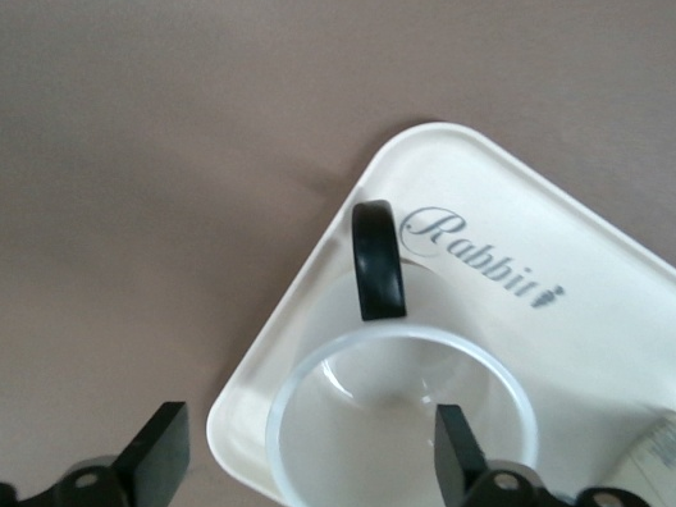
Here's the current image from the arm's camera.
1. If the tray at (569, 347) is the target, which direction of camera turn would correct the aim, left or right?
Right
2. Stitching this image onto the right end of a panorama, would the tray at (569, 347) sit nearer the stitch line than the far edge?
No
